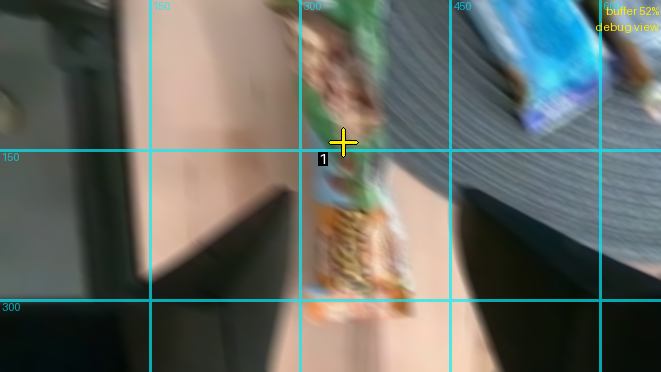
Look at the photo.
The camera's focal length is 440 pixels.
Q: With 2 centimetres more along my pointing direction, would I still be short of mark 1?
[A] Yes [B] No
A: A
